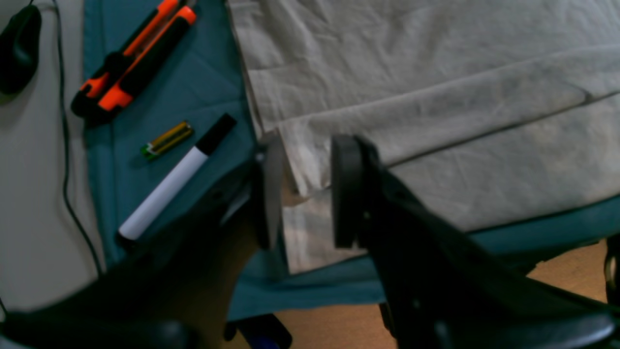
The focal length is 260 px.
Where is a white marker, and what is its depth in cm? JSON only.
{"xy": [175, 179], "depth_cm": 23.2}
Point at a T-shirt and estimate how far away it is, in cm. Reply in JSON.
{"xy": [436, 97], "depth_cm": 22.6}
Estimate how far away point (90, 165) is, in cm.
25.4
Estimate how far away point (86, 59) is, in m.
0.27
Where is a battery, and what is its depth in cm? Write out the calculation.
Location: (167, 140)
Opposite edges: (144, 156), (190, 126)
Size in the image = sqrt((190 - 144)**2 + (156 - 126)**2) = 55 px
True size ~ 5.0 cm
Distance from the camera = focal length * true size / size in the image = 260 * 5.0 / 55 = 23.6 cm
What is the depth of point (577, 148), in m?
0.21
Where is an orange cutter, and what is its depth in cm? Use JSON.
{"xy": [131, 62], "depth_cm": 24.1}
